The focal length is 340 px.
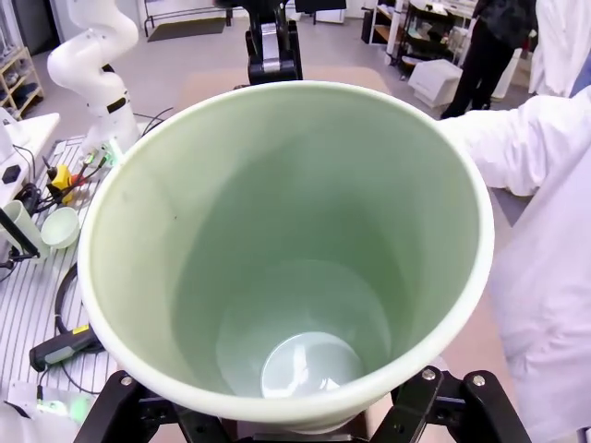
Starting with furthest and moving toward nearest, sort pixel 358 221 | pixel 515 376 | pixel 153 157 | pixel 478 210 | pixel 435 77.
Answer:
pixel 435 77, pixel 515 376, pixel 358 221, pixel 153 157, pixel 478 210

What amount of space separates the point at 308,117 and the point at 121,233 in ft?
0.253

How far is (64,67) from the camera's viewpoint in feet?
1.848

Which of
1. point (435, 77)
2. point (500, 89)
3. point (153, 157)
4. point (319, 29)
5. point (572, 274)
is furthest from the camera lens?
point (319, 29)

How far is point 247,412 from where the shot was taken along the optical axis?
0.050m

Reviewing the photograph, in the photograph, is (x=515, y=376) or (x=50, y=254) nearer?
(x=515, y=376)

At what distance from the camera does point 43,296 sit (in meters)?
0.610

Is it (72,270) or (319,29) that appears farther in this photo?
(319,29)

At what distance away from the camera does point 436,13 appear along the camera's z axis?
2.163m

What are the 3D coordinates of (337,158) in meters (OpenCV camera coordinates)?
(0.014, -0.027, 0.125)

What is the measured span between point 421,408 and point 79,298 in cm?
75.5

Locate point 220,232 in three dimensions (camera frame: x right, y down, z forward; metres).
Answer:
(-0.034, 0.001, 0.139)

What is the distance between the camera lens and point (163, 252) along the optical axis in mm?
115

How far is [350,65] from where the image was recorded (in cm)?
277.1

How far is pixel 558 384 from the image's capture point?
34.9 centimetres

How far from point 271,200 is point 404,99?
105.76 inches

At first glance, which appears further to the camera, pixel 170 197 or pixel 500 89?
pixel 500 89

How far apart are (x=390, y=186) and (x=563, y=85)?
179.4cm

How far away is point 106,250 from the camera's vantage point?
8.5cm

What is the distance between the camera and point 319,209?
0.144 metres

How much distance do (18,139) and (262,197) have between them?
1.221 metres

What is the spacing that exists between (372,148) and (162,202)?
7.7 cm

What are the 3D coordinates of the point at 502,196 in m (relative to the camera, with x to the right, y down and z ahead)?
(1.282, -0.206, 1.842)
